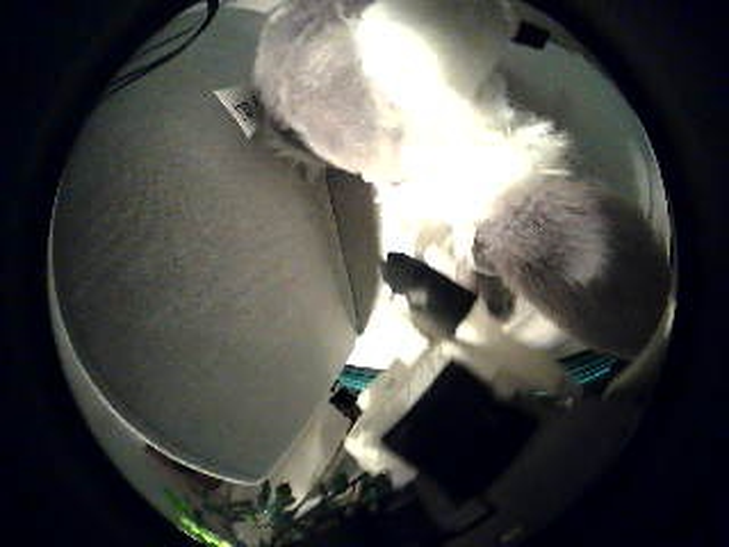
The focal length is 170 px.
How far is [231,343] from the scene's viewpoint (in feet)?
0.20

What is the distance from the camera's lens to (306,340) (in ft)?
0.34

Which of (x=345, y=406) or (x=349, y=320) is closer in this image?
(x=349, y=320)

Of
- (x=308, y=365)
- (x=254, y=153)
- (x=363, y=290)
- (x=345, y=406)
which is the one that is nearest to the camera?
(x=254, y=153)

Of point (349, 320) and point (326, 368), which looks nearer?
point (326, 368)

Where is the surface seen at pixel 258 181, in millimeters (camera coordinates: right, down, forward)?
(-49, -43, 69)

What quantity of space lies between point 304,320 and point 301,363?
0.03 meters

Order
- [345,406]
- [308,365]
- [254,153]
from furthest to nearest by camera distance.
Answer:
1. [345,406]
2. [308,365]
3. [254,153]

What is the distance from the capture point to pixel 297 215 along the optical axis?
0.10 metres

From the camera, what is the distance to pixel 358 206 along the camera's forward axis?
11.6 centimetres

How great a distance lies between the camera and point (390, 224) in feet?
0.37

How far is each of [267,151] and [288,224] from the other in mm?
41

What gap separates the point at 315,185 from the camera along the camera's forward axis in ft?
0.35

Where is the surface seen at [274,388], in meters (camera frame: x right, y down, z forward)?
(-0.050, 0.068, 0.080)

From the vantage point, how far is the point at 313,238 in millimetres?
108

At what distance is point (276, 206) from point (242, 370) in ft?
0.27

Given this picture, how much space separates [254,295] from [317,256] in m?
0.05

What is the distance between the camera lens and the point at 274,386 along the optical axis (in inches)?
3.14

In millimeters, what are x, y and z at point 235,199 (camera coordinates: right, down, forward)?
(-54, -30, 61)

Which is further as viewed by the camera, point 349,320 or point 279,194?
point 349,320

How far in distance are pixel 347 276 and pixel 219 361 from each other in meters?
0.11

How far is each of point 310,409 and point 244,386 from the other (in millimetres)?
70

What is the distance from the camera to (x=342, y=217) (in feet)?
0.41
